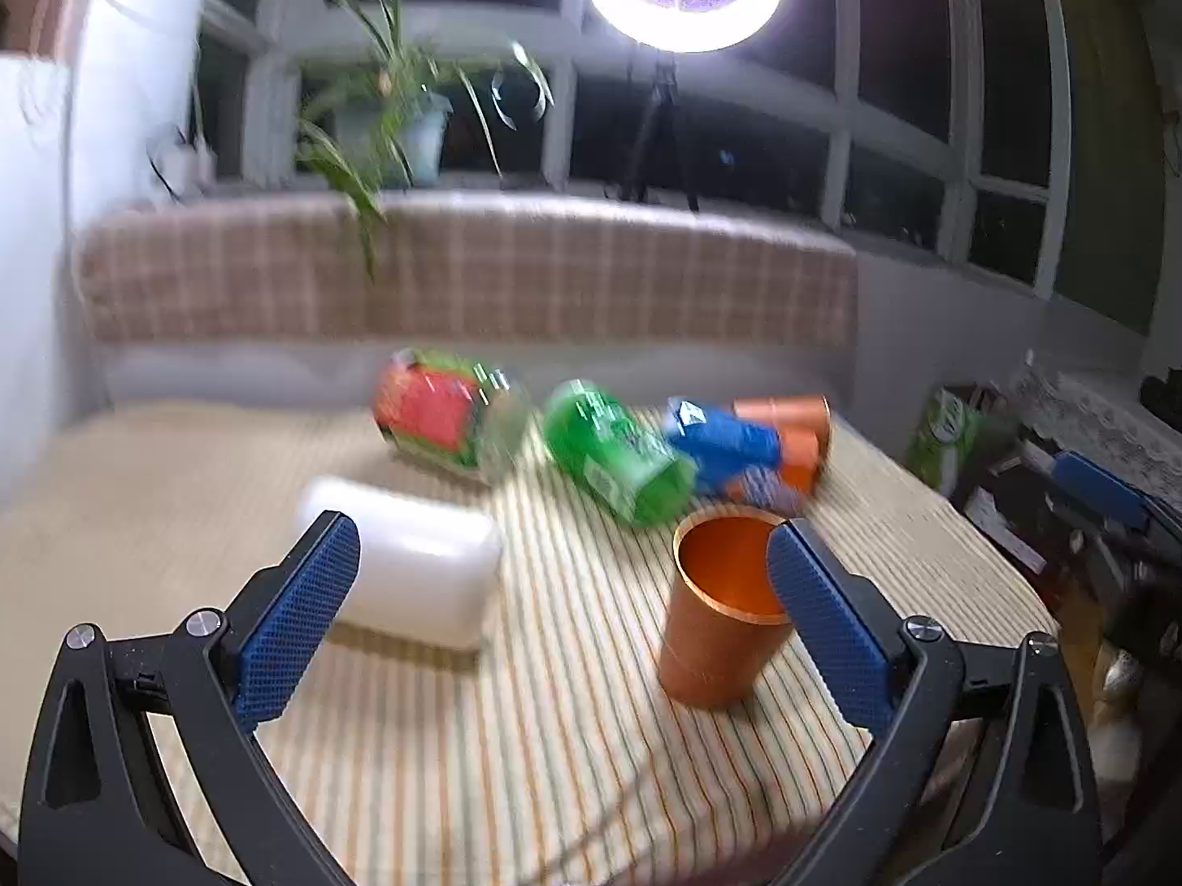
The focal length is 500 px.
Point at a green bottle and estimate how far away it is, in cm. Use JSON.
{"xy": [599, 445], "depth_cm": 34.4}
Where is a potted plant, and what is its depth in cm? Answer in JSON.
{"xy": [387, 111], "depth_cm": 38.1}
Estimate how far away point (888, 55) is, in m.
1.149
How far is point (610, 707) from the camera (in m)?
0.202
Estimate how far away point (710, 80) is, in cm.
113.5
